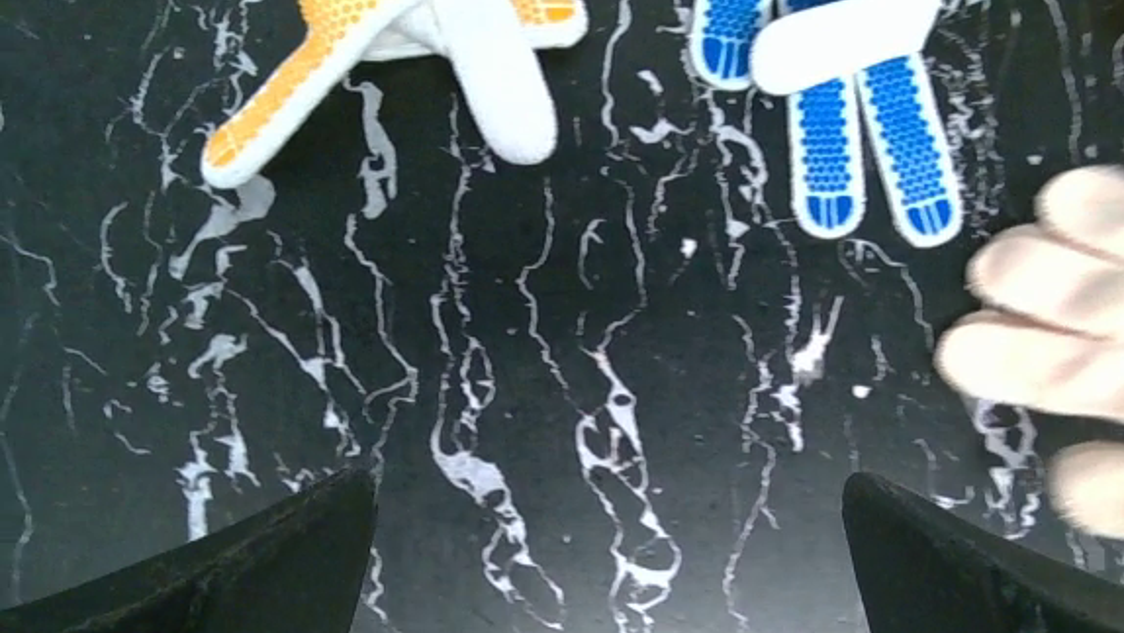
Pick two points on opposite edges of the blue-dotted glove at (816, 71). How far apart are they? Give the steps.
True size: about 9.6 cm
Endpoints: (696, 64), (928, 79)
Size in the image = sqrt((928 - 696)^2 + (79 - 64)^2) = 232 px
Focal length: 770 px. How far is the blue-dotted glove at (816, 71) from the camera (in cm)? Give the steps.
Distance = focal length * true size / size in the image = 770 * 9.6 / 232 = 31.9 cm
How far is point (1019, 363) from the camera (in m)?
0.292
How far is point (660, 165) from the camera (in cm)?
30.5
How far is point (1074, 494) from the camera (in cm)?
24.6
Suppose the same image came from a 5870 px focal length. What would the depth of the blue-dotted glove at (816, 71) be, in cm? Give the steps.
Distance = focal length * true size / size in the image = 5870 * 9.6 / 232 = 242.9 cm
